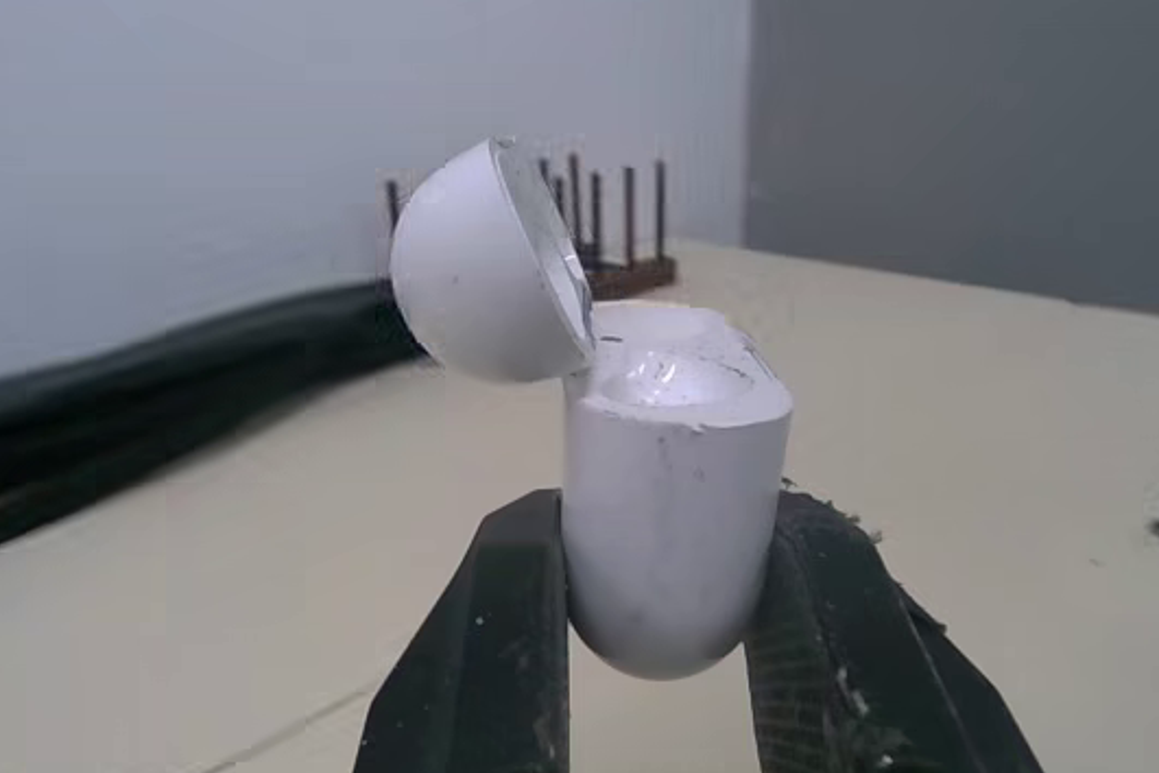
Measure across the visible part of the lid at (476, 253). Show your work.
True size ≈ 2.0 cm
Edges: (438, 171), (534, 379)
Size in the image = √((534 − 438)² + (379 − 171)²) = 229 px
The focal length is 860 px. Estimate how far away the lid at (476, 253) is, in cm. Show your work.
Distance from the camera = focal length × true size ÷ size in the image = 860 × 2.0 ÷ 229 = 7.5 cm
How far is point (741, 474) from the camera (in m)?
0.074
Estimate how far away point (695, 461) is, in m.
0.072
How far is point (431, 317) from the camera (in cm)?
7.4
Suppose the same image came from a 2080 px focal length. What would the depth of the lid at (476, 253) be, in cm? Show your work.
Distance from the camera = focal length × true size ÷ size in the image = 2080 × 2.0 ÷ 229 = 18.2 cm
